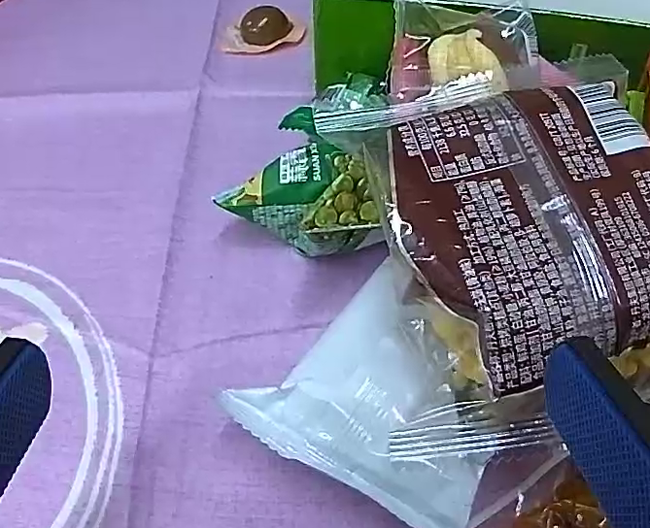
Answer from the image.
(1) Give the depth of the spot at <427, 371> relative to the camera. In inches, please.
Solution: I'd estimate 6.1 in.
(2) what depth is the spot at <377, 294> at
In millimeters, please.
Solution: Somewhere near 180 mm.
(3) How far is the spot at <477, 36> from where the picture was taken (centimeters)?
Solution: 18.3 cm from the camera.
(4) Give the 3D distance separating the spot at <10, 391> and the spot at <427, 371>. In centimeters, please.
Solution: 10.3 cm
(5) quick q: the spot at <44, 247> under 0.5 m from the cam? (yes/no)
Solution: Yes.
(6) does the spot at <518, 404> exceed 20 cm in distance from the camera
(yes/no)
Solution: No.
